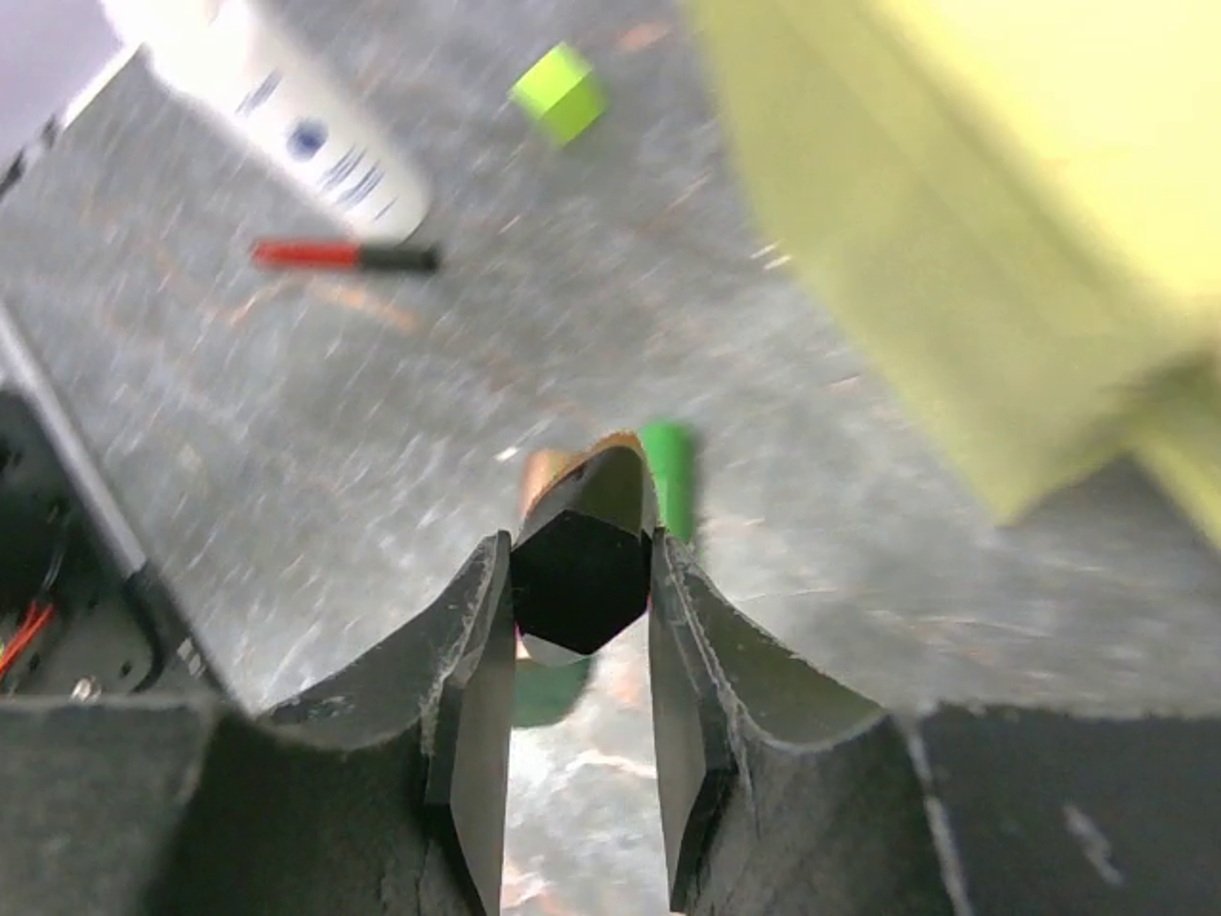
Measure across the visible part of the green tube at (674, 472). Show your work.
Actual size ≈ 4.4 cm
Edge pixels: (661, 423), (692, 537)
Size in pixels = √((692 - 661)² + (537 - 423)²) = 118 px
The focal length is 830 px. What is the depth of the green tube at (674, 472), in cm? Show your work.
Distance from the camera = focal length × actual size / size in pixels = 830 × 4.4 / 118 = 30.9 cm
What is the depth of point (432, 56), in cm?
41.1
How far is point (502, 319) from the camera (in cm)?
35.9
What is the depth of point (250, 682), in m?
0.355
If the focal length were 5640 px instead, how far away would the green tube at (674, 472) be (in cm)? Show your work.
Distance from the camera = focal length × actual size / size in pixels = 5640 × 4.4 / 118 = 210.3 cm
